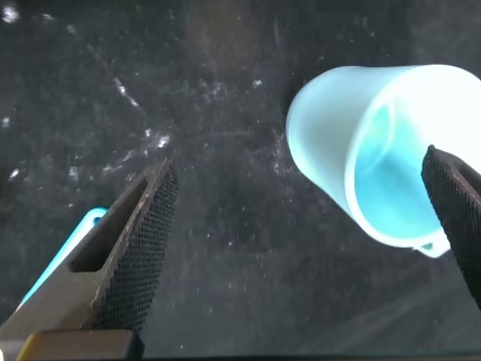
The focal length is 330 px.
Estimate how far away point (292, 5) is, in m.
0.194
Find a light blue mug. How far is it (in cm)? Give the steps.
Pixel: (369, 113)
Endpoints: (348, 213), (437, 65)
Apparent size = √((437 − 348)² + (213 − 65)²) = 173 px
True size ≈ 6.7 cm
Distance from the camera = focal length × true size / apparent size = 330 × 6.7 / 173 = 12.8 cm
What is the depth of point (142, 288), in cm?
9.1
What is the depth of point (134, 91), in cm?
18.2
